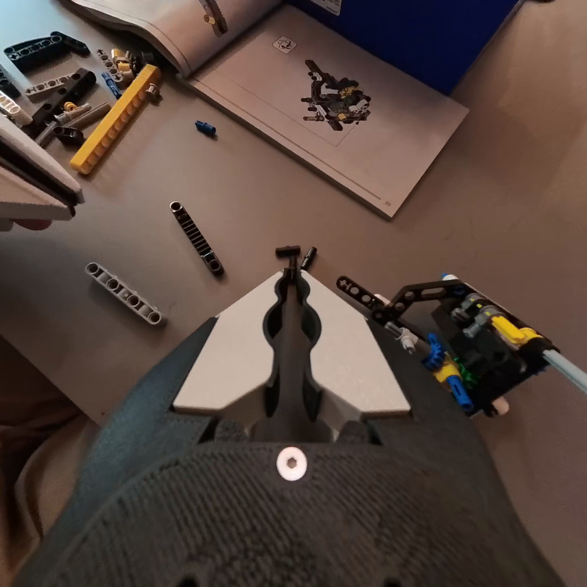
Compute the depth of the spot at pixel (x=193, y=358) in camera coordinates.
[A] 4 centimeters
[B] 8 centimeters
[B] 8 centimeters
Distance of the spot at pixel (x=0, y=563) from the lens?
[A] 14 centimeters
[B] 7 centimeters
[A] 14 centimeters
What is the true 3D distance from the spot at pixel (x=0, y=563) to the spot at pixel (x=193, y=358)?
[A] 21 centimeters
[B] 3 centimeters
[C] 10 centimeters
[D] 5 centimeters
[A] 21 centimeters
Depth reading at the spot at pixel (x=533, y=469)?
[A] 23 centimeters
[B] 5 centimeters
[C] 8 centimeters
[D] 14 centimeters
[D] 14 centimeters
